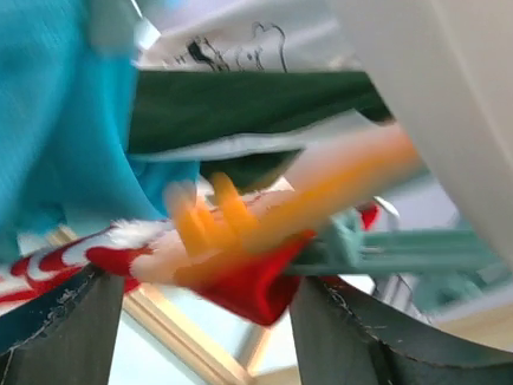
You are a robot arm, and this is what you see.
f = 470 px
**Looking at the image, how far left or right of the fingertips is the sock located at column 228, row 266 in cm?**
0.9 right

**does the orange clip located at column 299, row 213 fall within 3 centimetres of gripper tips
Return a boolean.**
False

